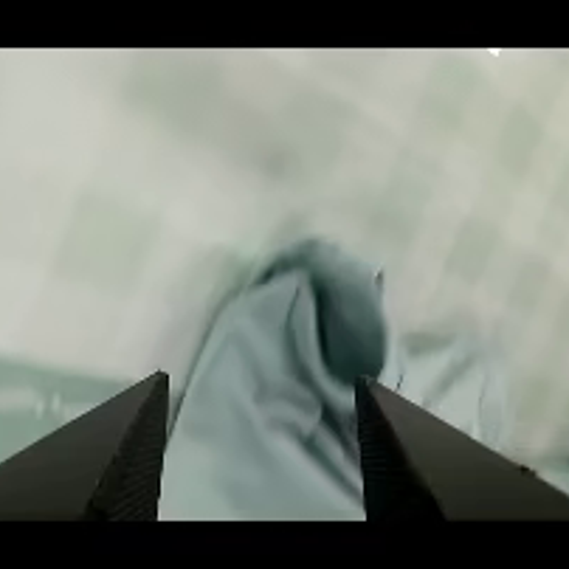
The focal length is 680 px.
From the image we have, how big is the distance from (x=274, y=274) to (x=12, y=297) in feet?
0.416

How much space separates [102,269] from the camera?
0.280 m

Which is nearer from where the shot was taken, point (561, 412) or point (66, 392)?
point (66, 392)

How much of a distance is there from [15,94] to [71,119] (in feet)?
0.072

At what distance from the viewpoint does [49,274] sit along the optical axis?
0.266m

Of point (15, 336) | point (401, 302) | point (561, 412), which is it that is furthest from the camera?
point (561, 412)

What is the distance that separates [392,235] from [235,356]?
115 millimetres

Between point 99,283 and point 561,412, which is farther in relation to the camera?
point 561,412

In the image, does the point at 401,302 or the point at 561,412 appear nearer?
the point at 401,302

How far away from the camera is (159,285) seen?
298 millimetres

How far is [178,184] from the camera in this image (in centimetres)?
29.0

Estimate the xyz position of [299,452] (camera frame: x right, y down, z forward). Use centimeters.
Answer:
(0.9, 9.5, 38.2)

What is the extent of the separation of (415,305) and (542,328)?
14.8 centimetres

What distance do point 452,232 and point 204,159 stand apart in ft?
0.591

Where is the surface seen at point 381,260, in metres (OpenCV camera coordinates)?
(0.054, -0.013, 0.381)

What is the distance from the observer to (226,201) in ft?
1.009

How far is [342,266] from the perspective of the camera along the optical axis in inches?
14.22

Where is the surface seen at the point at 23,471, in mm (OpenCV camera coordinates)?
(-30, 22, 77)

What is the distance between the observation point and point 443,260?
41.3cm

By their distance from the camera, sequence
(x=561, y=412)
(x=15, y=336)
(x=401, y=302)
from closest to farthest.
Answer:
(x=15, y=336), (x=401, y=302), (x=561, y=412)

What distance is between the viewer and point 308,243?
34.4 cm

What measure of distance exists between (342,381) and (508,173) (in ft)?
0.564

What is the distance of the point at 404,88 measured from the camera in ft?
1.166
